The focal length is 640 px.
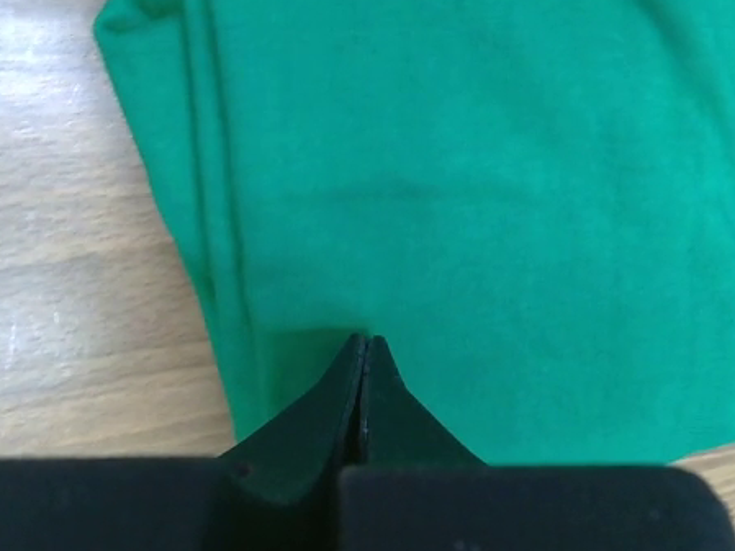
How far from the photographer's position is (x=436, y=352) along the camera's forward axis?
16.5 cm

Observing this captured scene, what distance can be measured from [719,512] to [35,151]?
0.153 m

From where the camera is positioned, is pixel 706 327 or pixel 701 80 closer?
pixel 701 80

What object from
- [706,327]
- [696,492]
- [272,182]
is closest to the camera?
[696,492]

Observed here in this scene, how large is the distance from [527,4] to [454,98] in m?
0.028

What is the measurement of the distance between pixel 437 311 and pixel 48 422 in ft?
0.340

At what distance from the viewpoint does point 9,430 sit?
6.48 inches

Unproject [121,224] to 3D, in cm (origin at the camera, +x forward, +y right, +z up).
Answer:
(15.6, -5.9, 1.2)

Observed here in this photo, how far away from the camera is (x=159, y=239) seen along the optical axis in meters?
0.159

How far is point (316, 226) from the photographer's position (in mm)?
148

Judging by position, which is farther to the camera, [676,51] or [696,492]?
[676,51]

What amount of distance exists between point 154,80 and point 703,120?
0.456ft

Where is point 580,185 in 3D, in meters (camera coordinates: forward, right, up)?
(0.163, 0.055, 0.023)

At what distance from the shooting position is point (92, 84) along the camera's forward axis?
14.6 cm

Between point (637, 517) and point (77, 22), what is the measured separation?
15.0 centimetres

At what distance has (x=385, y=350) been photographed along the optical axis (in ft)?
0.445

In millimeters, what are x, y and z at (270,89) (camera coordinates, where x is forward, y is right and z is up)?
(139, -21, 40)

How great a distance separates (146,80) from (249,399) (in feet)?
0.257

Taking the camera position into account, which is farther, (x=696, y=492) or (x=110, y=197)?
(x=110, y=197)

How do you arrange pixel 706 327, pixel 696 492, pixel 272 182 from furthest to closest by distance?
pixel 706 327 → pixel 272 182 → pixel 696 492

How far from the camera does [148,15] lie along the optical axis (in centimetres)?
13.8

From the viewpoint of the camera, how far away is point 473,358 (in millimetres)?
169

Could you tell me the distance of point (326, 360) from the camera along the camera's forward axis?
0.158 meters
